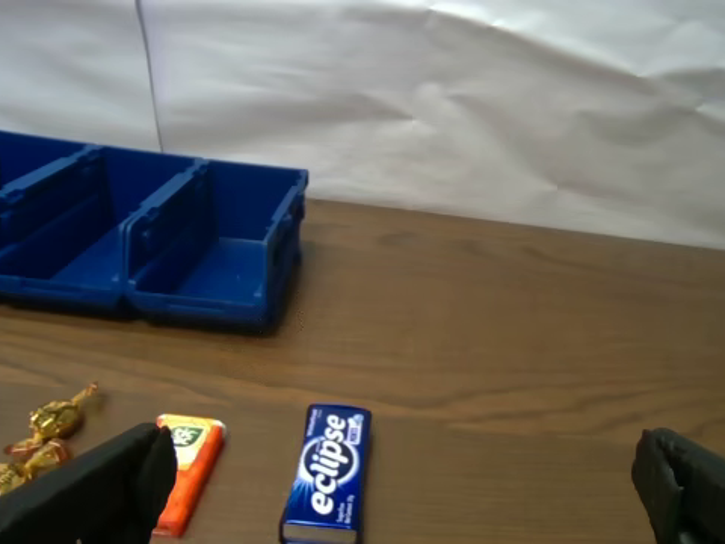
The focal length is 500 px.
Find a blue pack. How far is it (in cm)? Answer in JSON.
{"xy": [323, 508], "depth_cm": 24.2}
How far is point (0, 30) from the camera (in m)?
0.52
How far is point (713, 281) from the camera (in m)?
0.57
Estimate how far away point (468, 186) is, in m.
0.61
